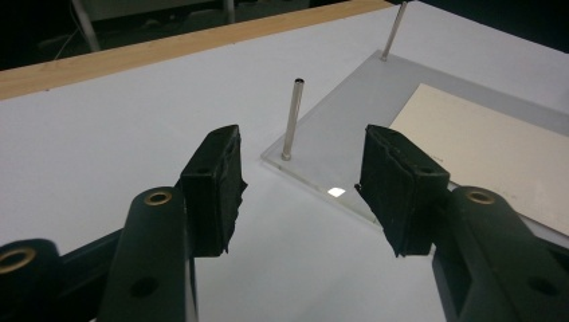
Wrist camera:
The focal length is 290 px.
Prompt: Which of these is closer to the viewer: the surface at column 239, row 252 or the surface at column 393, row 97?
Response: the surface at column 239, row 252

Prompt: How far apart, point to point, are the surface at column 393, row 97 and the surface at column 132, row 140, in millimeters? No need to be exact.
Response: 253 mm

Prompt: How far is the surface at column 273, row 191 from me, looking through this camera, in millimeters? No need to be exact.
Response: 205 mm

Prompt: Estimate the camera's range to the surface at column 534, row 101. Use millimeters. No need to be exact.
Response: 326 mm

